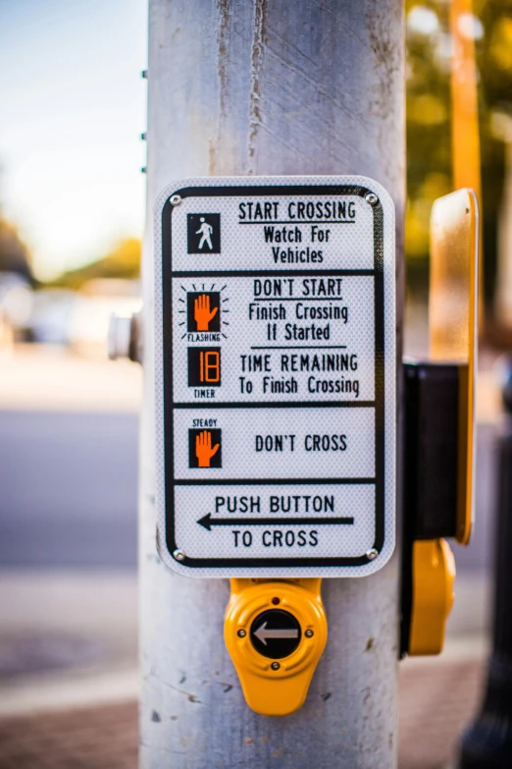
Determine the physical width of the white sign panel.
(A) 30.9 inches
(B) 8.9 inches
(C) 57.5 inches
(D) 16.6 inches
(B)

Estimate the yellow push button housing at x=276, y=640's real width, not how big it looks in the image.
(A) 37.9 inches
(B) 8.2 inches
(C) 17.6 inches
(D) 3.8 inches
(D)

Which one's longer overall, the white sign panel or the black arrow pointing left?
(A) the black arrow pointing left
(B) the white sign panel
(B)

depth of the yellow push button housing at x=276, y=640
(A) 46.0 inches
(B) 30.9 inches
(A)

